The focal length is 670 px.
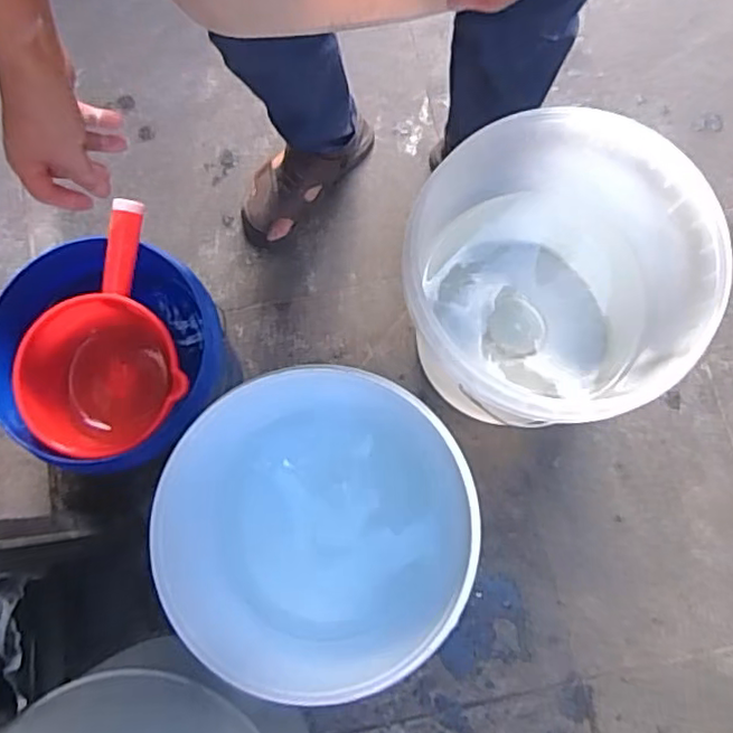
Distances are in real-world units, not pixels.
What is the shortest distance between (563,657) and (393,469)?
13.91 inches

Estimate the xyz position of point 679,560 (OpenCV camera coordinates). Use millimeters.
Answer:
(431, 264, 940)

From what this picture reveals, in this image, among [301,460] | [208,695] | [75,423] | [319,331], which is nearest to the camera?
[208,695]

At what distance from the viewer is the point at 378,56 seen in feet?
3.58

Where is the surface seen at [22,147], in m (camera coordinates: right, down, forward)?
(-0.275, -0.177, 0.533)

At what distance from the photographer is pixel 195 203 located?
1.05 m

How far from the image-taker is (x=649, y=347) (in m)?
0.80

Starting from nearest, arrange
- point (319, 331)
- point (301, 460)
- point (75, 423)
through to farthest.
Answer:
point (75, 423) < point (301, 460) < point (319, 331)

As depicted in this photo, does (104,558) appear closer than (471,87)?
No

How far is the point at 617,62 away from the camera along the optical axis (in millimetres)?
1093

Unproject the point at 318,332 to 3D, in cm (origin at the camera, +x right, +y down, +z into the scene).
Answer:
(-7.2, -5.2, 101.1)

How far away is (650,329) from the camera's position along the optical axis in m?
0.81

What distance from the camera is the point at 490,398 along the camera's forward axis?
66.0 cm

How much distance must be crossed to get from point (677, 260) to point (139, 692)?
723 millimetres

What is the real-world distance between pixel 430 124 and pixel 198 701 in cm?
86.6

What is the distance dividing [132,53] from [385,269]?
0.56 m

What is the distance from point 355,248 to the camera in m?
1.04

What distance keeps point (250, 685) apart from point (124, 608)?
0.40 metres

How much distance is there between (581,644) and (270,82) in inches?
32.57

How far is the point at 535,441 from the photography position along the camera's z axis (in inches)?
38.72

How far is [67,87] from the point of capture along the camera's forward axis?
20.10 inches

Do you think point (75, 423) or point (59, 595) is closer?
point (75, 423)

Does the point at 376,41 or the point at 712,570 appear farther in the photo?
the point at 376,41
